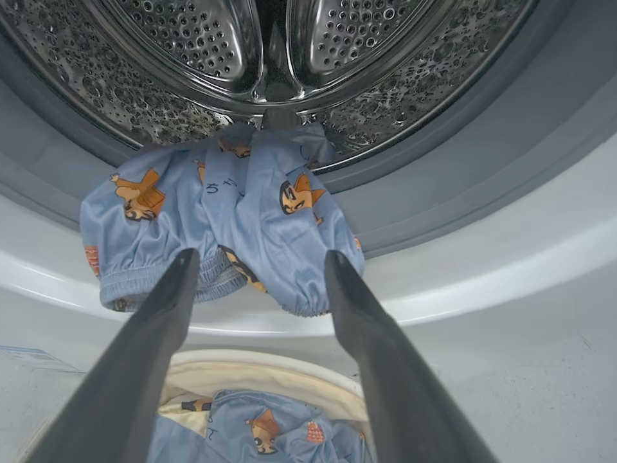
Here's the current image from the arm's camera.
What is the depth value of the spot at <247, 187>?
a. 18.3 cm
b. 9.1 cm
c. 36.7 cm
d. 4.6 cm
a. 18.3 cm
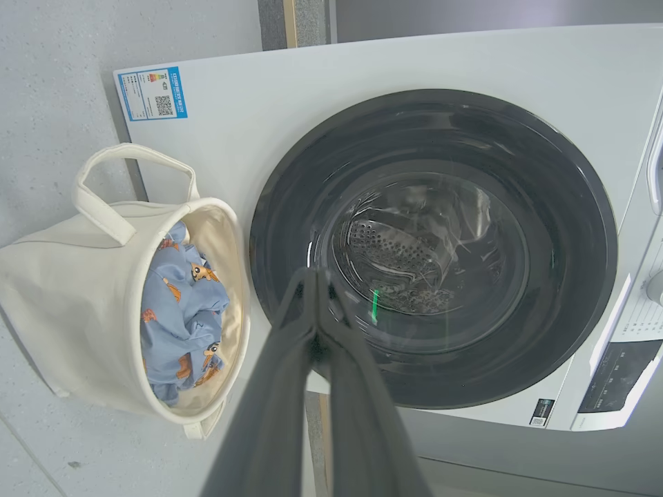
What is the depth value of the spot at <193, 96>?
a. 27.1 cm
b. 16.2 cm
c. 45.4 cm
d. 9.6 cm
c. 45.4 cm
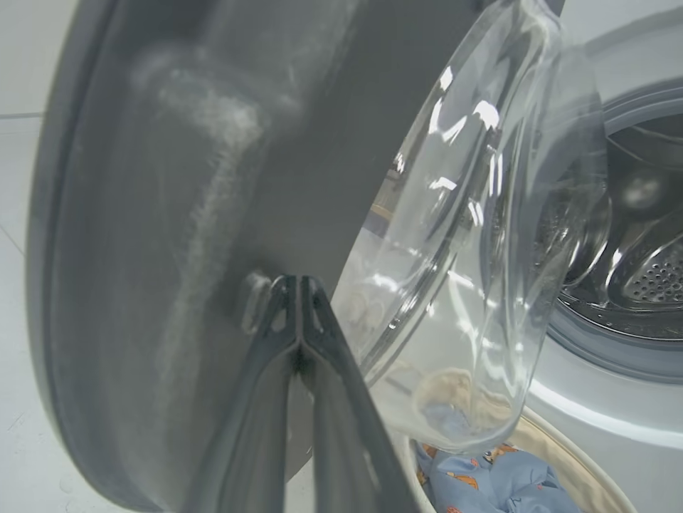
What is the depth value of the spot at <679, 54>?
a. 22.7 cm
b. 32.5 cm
b. 32.5 cm
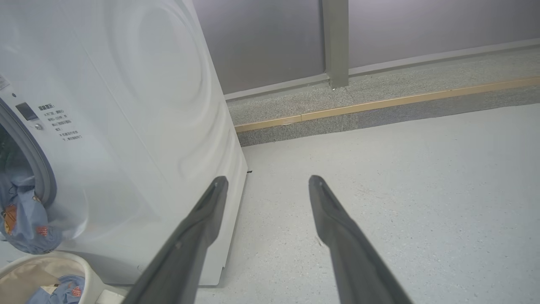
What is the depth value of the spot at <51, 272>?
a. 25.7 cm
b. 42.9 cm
b. 42.9 cm
